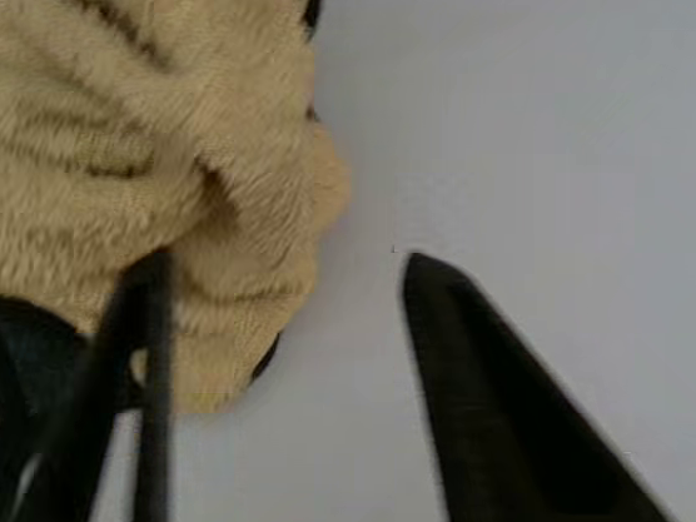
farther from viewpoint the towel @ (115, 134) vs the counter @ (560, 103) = the counter
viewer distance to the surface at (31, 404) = 21.4 cm
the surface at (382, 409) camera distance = 23.9 cm
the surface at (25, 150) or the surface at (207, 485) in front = the surface at (25, 150)
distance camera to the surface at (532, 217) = 26.0 cm
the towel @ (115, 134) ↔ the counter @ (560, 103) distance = 15.6 cm
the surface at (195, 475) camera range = 22.6 cm
